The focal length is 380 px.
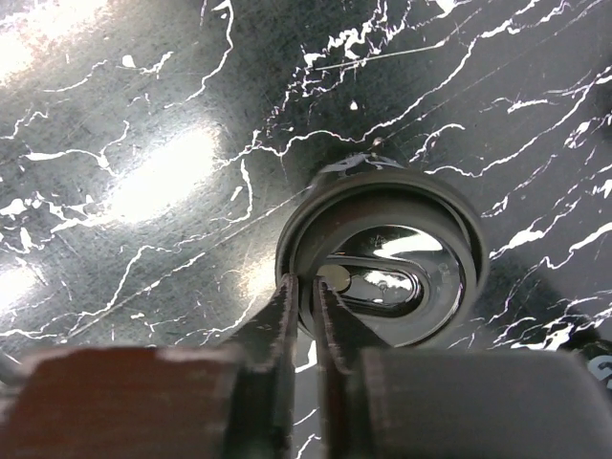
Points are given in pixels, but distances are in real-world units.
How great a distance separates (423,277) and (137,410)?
13.5 cm

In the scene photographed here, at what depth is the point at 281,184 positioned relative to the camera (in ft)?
0.778

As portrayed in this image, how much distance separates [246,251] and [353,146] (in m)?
0.098

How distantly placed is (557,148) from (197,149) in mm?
241

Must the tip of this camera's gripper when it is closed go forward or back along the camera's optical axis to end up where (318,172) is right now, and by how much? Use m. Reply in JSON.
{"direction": "forward", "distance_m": 0.088}

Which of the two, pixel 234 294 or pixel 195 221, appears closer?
pixel 195 221

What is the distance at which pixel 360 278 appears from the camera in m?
0.152

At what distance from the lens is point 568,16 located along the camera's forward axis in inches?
8.72

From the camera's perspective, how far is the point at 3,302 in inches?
9.53

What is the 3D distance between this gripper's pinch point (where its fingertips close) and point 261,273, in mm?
118

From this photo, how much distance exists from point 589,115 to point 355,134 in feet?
0.535

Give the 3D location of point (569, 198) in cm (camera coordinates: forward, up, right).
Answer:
(27.6, 2.6, 19.3)

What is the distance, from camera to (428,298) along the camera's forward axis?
0.156 meters

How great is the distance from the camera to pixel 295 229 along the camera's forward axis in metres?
0.151

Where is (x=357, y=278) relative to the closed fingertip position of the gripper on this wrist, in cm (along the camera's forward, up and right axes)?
(0.3, 0.1, 2.1)

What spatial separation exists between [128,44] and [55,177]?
87 mm

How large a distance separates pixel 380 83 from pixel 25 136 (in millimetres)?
202

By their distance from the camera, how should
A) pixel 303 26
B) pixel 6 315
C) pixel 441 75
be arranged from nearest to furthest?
pixel 303 26
pixel 441 75
pixel 6 315

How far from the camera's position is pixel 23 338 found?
10.06 inches

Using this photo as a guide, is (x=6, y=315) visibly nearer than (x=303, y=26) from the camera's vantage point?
No

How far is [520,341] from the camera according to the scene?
1.089 ft

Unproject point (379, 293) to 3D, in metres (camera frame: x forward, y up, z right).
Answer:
(0.157, -0.025, 0.029)

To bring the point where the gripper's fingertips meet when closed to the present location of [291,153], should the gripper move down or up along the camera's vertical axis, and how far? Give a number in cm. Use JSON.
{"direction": "up", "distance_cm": 6.8}

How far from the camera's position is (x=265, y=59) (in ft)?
0.676

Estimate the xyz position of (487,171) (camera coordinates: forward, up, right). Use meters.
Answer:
(0.256, 0.043, 0.122)

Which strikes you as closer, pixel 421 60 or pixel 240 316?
pixel 421 60

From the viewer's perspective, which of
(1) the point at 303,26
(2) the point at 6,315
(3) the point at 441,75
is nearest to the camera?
(1) the point at 303,26
